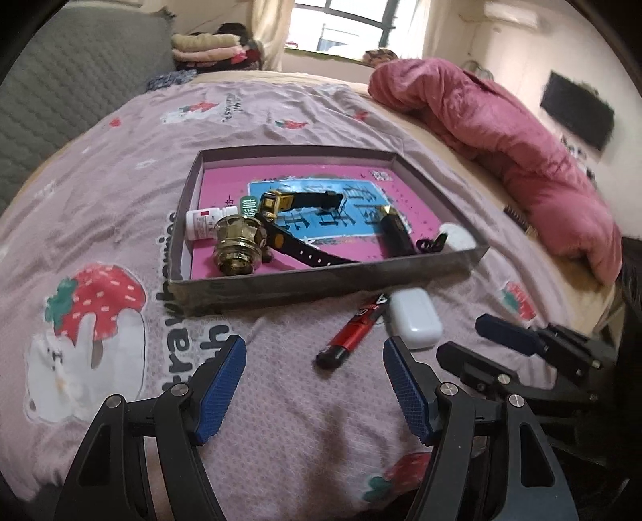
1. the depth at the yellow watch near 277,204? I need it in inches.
In this image, the depth of the yellow watch near 277,204 is roughly 7.8 in.
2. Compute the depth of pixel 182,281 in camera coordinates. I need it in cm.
In camera coordinates, pixel 182,281 has a depth of 14.3 cm.
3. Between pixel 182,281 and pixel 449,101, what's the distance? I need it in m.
The distance separating pixel 182,281 and pixel 449,101 is roughly 0.948 m.
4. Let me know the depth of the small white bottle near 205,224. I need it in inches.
The small white bottle near 205,224 sits 7.5 in from the camera.
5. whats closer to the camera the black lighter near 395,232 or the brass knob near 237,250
From the camera's viewpoint, the closer of the black lighter near 395,232 and the brass knob near 237,250 is the brass knob.
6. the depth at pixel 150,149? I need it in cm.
Pixel 150,149 has a depth from the camera of 31.8 cm.
